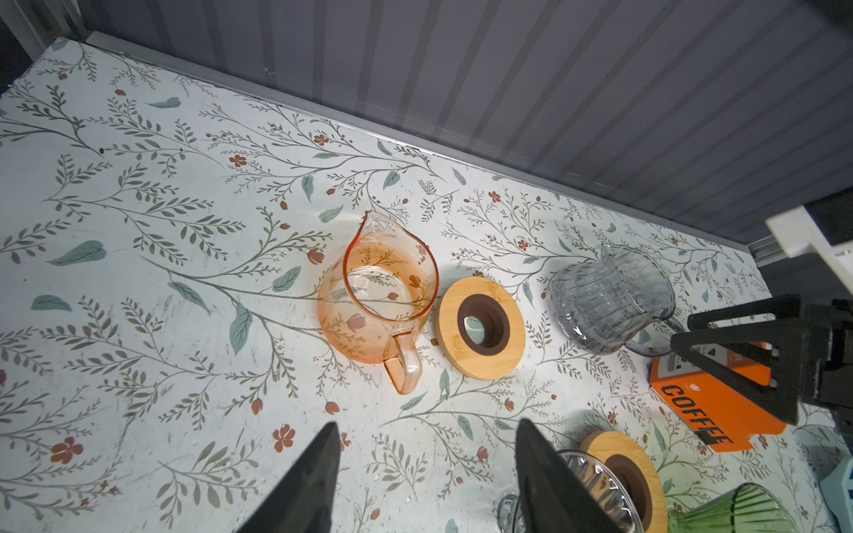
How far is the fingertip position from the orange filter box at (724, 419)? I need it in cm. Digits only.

43.6

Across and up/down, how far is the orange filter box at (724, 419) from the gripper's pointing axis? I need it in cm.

right by 34.3, then down by 21.1

